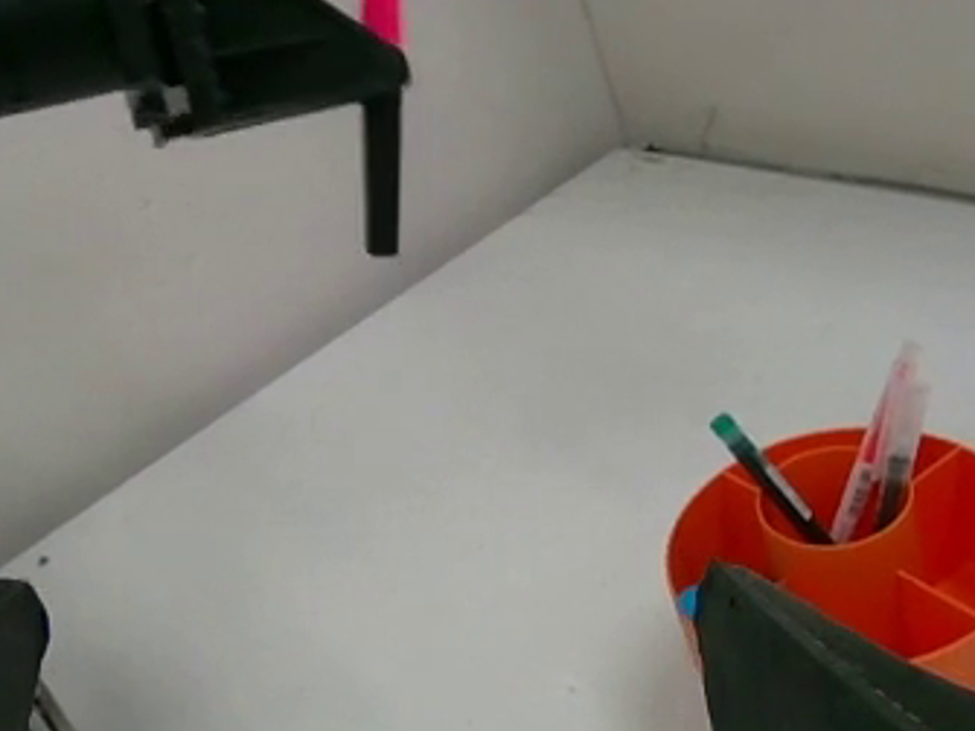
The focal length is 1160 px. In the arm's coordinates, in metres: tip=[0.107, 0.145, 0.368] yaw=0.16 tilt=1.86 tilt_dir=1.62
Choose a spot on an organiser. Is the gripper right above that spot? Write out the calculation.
Organiser: at (941, 586)
Where the gripper would land: below the picture
Offset right in the picture: about 0.145 m
Offset up in the picture: about 0.253 m
Picture right, in the arm's axes = (cos(yaw), sin(yaw)) = (cos(0.16), sin(0.16)) = (0.987, 0.159)
Picture up, in the arm's axes = (-sin(yaw), cos(yaw)) = (-0.159, 0.987)
Move = offset right * picture right + offset up * picture up = 0.145 * (0.987, 0.159) + 0.253 * (-0.159, 0.987) = (0.103, 0.273) m
Target = tip + move = (0.107, 0.145) + (0.103, 0.273) = (0.210, 0.418) m
Distance to move = sqrt(0.103^2 + 0.273^2) = 0.292 m
Lined up (within 0.02 m)? 0.292 >= 0.02, so no
